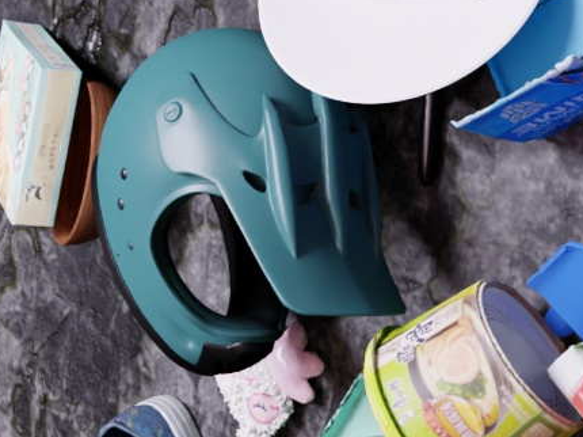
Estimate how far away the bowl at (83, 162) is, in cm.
109.9
